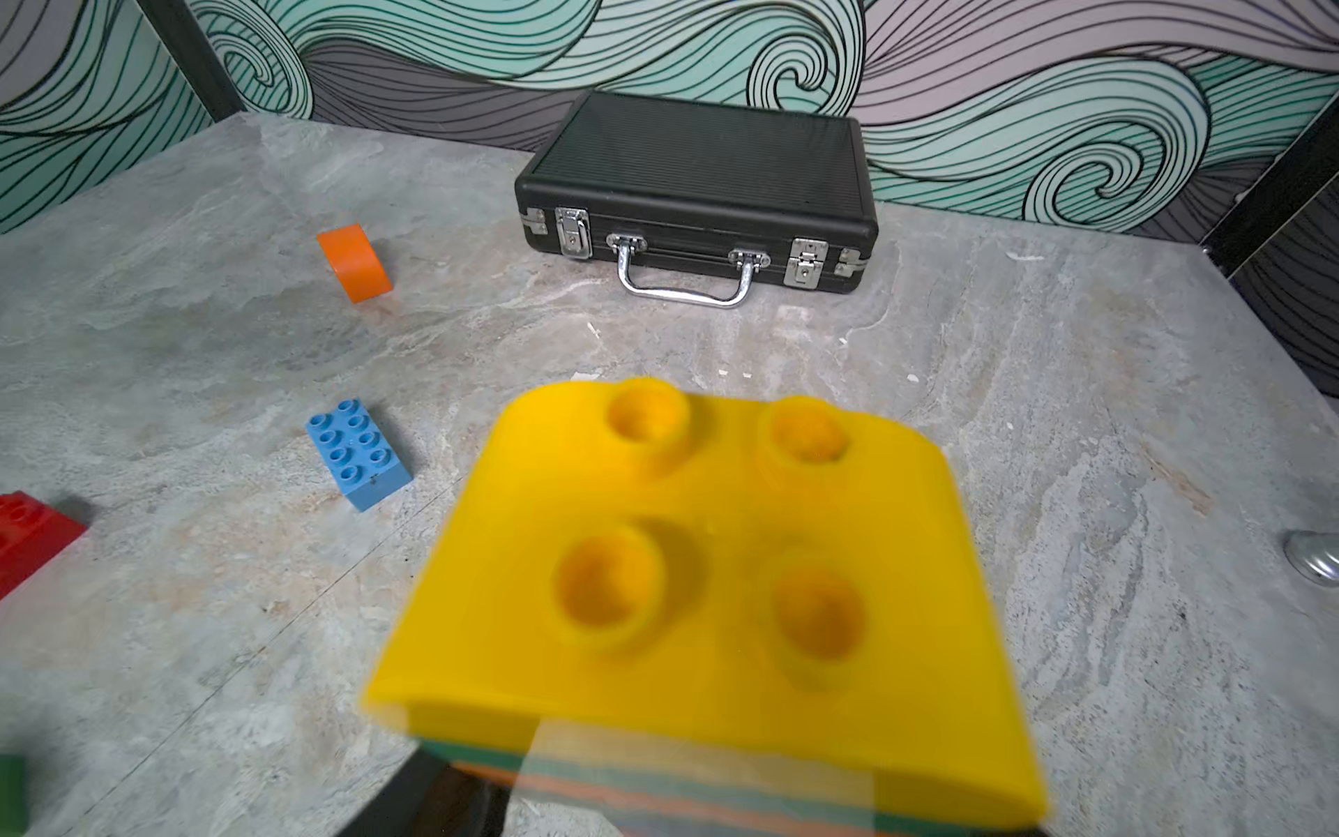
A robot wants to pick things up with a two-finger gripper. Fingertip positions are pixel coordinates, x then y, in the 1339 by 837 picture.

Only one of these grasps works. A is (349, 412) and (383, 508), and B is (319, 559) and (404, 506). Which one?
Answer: A

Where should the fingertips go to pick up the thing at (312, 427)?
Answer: [[317, 485], [405, 432]]

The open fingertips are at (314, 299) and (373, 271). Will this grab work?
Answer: No

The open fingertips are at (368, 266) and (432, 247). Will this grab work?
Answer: No

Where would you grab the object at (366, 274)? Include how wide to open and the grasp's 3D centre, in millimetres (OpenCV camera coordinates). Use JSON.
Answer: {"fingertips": [[326, 287], [394, 264]], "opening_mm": 53, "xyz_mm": [-266, -107, 391]}

